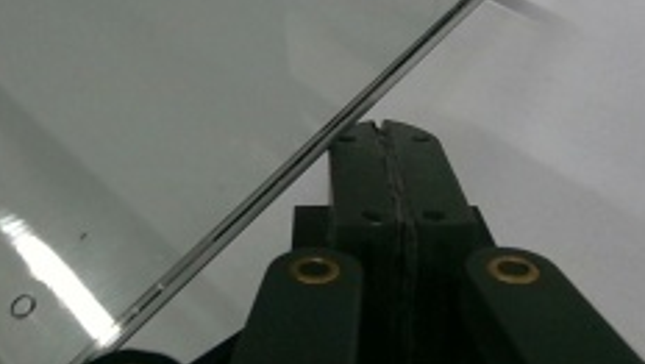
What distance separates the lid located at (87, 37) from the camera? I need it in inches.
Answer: 5.7 inches.
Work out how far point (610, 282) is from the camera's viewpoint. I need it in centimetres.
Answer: 10.0 centimetres.
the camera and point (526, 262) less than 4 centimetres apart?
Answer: No.
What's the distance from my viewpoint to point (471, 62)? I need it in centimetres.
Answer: 12.1 centimetres.
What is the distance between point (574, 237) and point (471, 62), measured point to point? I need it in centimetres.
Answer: 4.0 centimetres.
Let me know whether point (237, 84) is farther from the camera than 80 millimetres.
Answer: Yes.
